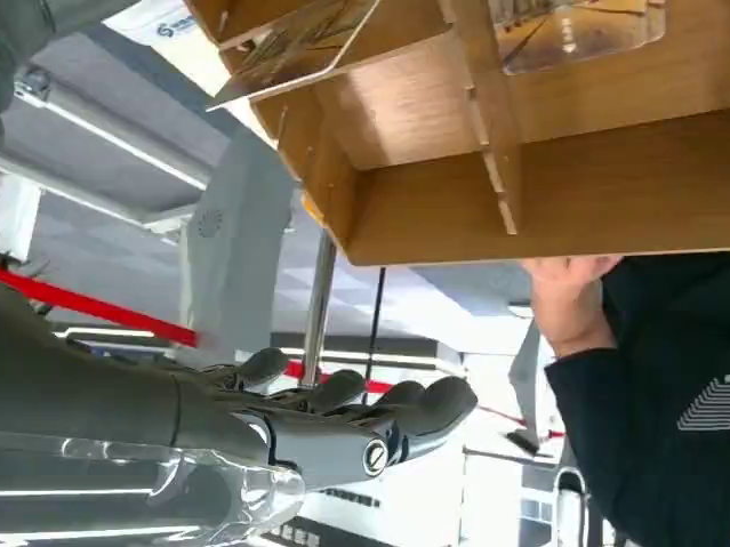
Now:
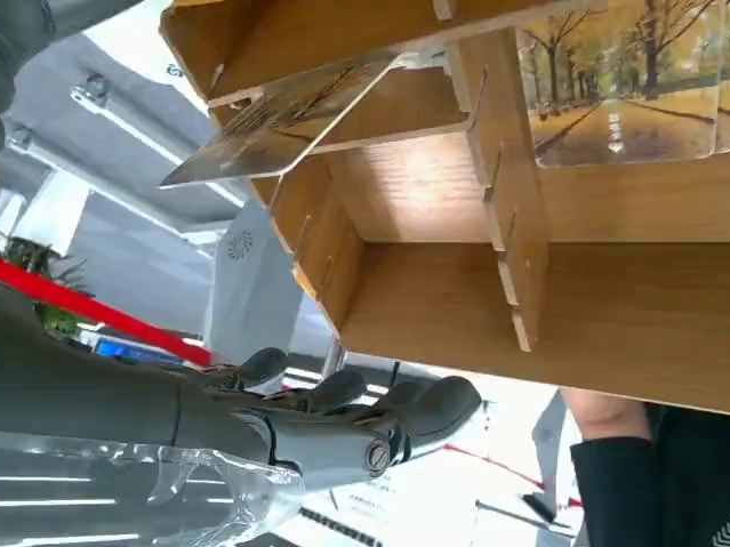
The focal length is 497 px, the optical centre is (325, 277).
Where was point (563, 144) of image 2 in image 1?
[526, 51]
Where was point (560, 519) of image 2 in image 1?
[543, 450]
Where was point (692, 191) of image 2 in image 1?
[633, 79]
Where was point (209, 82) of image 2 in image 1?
[218, 28]
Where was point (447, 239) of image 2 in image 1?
[431, 156]
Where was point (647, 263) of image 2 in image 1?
[602, 147]
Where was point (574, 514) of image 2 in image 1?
[554, 444]
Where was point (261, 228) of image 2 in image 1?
[232, 202]
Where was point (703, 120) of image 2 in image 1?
[635, 14]
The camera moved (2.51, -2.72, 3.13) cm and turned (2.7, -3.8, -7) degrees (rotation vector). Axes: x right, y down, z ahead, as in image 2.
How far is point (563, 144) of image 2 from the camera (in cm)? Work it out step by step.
In image 1: (526, 51)
Lens distortion: small
Corrected for the turn = (526, 51) rotated by (-2.7, 3.8, 7) degrees = (586, 100)
Disparity in y = 100 - 144 = -44 px
Pixels from centre = 100 - 277 = -177 px
Depth = (focal length · move down - pixels from centre · move ahead) / disparity = (497 · (-2.72) - (-177) · 3.13) / (-44) = (-1351.84 - (-554.01)) / (-44) = -797.83 / (-44) = 18.1 cm
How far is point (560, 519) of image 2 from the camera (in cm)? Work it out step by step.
In image 1: (543, 450)
Lens distortion: small
Corrected for the turn = (543, 450) rotated by (-2.7, 3.8, 7) degrees = (562, 511)
Disparity in y = 511 - 519 = -8 px, too small to triangulate
Estimated depth ≈ 299.5 cm
